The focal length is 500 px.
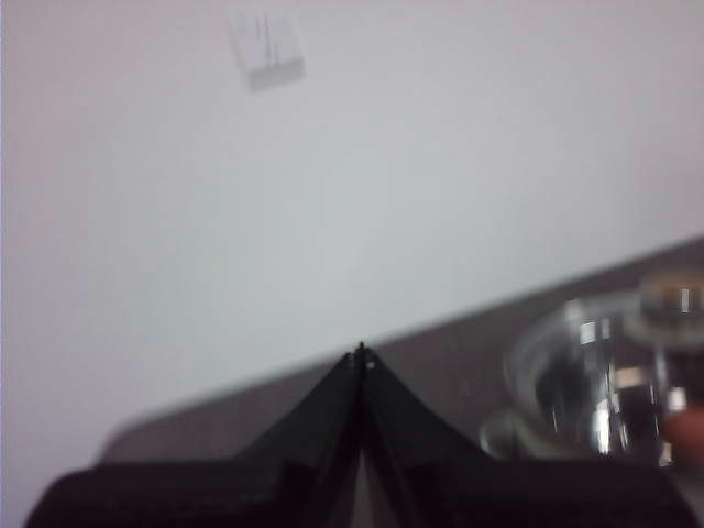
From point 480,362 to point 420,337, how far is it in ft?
0.500

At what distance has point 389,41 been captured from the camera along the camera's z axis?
2.428 feet

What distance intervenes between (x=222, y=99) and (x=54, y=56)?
0.225m

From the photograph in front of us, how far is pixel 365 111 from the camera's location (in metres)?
0.758

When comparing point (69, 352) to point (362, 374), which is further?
point (69, 352)

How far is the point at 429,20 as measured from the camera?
74.2 cm

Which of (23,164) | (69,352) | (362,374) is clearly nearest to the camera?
(362,374)

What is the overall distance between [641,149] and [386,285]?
48.9 centimetres

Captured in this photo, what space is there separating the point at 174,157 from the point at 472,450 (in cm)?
73.2

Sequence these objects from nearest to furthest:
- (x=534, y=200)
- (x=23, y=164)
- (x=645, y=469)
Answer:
(x=645, y=469) < (x=23, y=164) < (x=534, y=200)

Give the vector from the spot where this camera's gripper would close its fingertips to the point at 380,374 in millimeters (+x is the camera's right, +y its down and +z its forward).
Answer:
(5, -2, -20)

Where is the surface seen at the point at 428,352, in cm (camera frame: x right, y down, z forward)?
(10.5, 13.6, 76.8)

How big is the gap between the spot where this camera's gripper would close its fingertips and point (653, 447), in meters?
0.410

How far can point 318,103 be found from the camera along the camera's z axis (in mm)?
743

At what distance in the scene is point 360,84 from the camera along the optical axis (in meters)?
0.747

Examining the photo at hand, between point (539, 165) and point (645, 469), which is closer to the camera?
point (645, 469)

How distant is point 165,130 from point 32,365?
409 millimetres

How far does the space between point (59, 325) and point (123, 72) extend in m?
0.382

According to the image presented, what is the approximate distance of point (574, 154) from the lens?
2.722ft

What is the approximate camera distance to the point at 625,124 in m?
0.833

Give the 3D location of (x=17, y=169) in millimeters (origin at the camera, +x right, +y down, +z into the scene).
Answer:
(-479, -132, 700)

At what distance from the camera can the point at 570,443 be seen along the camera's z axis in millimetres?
293

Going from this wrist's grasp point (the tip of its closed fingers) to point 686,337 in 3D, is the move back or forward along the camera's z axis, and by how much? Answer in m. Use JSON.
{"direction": "forward", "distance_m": 0.187}

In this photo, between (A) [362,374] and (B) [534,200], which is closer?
(A) [362,374]

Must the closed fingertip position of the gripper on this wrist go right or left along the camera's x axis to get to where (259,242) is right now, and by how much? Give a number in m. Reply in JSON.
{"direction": "left", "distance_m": 0.157}

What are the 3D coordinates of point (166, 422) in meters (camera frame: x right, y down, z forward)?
(-0.298, 0.244, 0.774)

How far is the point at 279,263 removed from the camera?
0.791m
